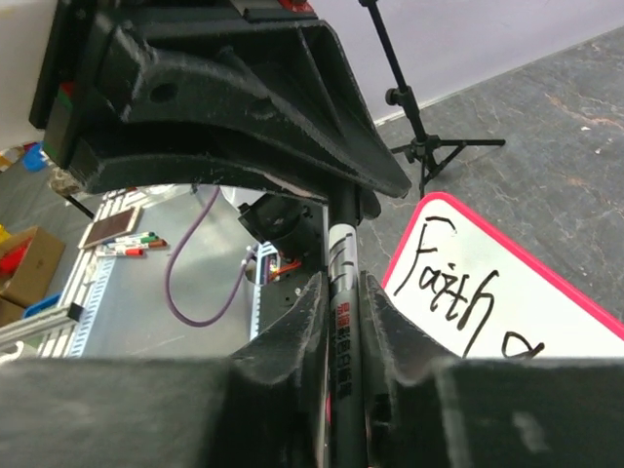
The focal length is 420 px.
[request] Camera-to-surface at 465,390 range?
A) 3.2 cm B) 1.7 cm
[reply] A
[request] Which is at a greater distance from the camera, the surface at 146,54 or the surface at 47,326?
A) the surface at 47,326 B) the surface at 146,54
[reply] A
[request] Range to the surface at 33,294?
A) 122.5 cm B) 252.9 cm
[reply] B
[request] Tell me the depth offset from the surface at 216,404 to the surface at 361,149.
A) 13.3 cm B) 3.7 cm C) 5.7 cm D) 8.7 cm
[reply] A
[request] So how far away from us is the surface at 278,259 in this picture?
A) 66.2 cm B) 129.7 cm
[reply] A
